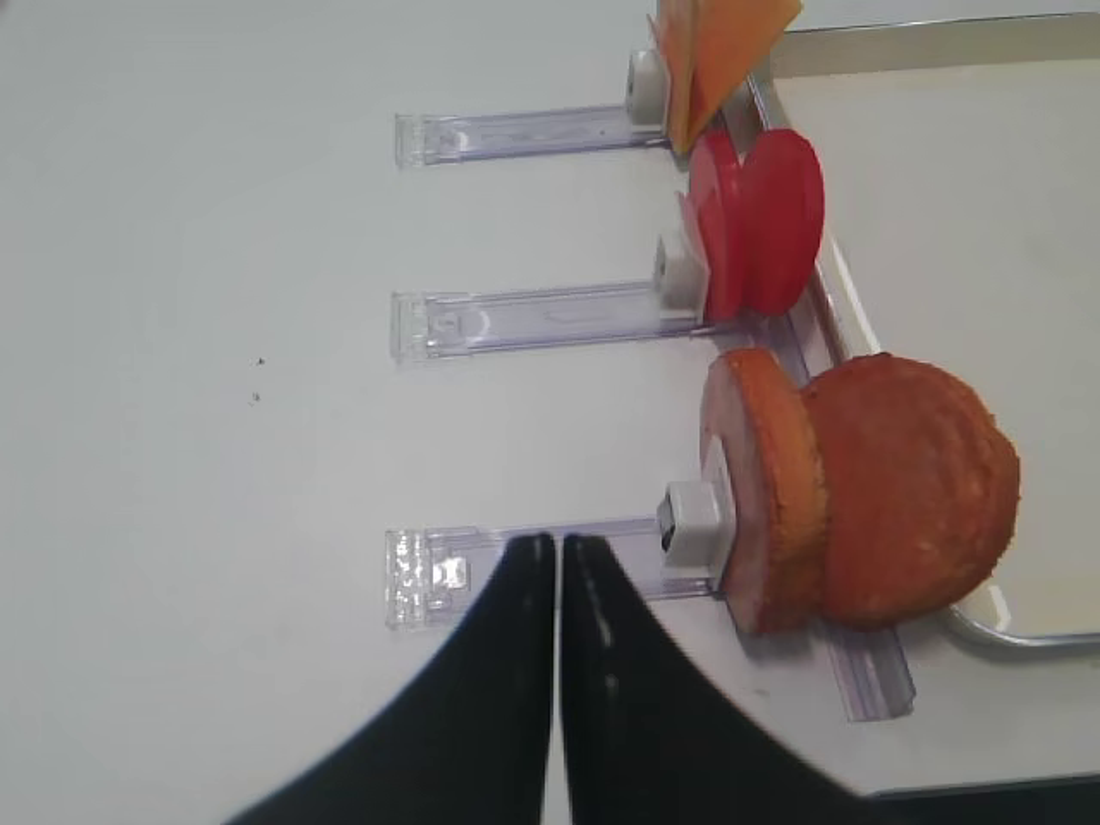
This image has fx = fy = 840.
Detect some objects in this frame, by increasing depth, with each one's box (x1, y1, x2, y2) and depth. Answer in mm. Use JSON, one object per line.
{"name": "clear plastic strip", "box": [822, 624, 916, 722], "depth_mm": 308}
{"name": "clear plastic strip", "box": [385, 517, 712, 629], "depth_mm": 334}
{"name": "red round toy", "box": [688, 127, 823, 323], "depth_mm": 349}
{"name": "clear plastic strip", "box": [390, 280, 715, 363], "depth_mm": 408}
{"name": "orange triangular toy", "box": [651, 0, 801, 155], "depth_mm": 427}
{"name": "beige tray", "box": [749, 14, 1100, 646], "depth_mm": 463}
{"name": "clear plastic strip", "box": [395, 105, 667, 168], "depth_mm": 487}

